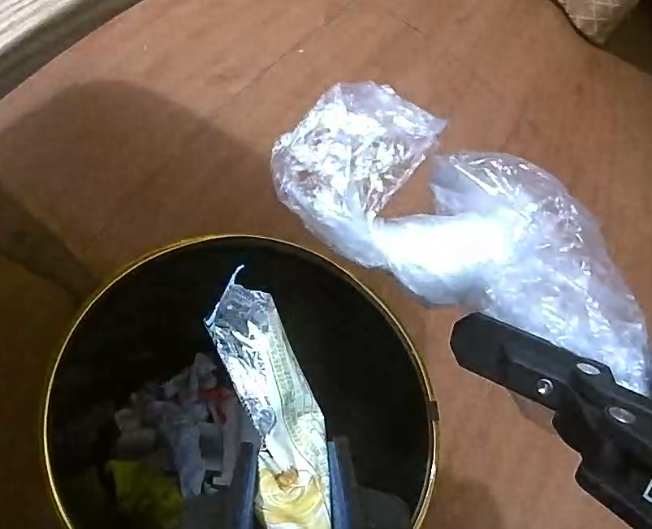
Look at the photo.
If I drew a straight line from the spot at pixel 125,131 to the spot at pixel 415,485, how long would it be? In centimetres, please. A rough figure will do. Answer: ~57 cm
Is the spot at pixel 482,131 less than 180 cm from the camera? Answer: Yes
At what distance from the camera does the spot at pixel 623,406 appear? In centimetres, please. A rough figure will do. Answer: ~11 cm
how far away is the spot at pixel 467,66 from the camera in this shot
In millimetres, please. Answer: ~1002 mm
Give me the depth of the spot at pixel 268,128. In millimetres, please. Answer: ~724 mm
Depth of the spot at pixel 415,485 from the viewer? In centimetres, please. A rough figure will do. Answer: ~31 cm
